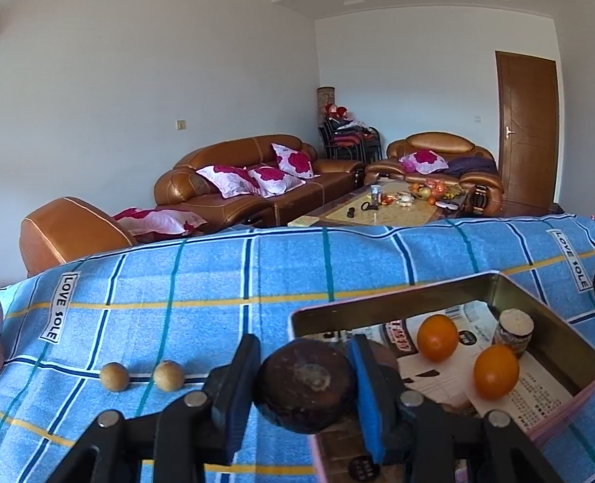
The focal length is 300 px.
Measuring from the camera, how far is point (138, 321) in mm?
256

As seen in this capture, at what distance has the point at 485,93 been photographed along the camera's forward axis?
3005mm

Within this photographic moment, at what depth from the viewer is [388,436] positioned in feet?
0.197

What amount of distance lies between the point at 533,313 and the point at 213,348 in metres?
0.277

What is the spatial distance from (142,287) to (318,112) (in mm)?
4378

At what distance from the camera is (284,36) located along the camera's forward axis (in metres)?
3.304

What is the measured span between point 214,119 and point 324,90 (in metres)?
2.121

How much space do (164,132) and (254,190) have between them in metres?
1.003

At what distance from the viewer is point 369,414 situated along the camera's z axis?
7.5cm

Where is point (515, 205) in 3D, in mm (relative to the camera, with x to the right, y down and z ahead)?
(2886, -550, 3171)

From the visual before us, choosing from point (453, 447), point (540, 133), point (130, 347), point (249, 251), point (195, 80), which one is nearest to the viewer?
point (453, 447)

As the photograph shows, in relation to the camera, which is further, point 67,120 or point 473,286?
point 67,120

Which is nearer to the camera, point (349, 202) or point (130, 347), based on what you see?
point (130, 347)

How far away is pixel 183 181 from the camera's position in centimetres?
220.1

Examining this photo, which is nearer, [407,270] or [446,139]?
[407,270]

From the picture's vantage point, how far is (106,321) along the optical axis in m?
0.255

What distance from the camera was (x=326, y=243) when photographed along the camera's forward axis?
29.7 cm

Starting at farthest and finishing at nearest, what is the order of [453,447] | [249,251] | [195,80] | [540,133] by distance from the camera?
[540,133], [195,80], [249,251], [453,447]

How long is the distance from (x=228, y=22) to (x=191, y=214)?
2.470 meters

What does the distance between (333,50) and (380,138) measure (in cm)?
156.9

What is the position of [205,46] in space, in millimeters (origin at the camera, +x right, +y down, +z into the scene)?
(-914, -1968, 2421)

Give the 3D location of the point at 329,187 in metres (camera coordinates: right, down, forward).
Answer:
(0.301, -0.514, 2.760)

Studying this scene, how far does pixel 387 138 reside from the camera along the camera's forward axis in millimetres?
3913
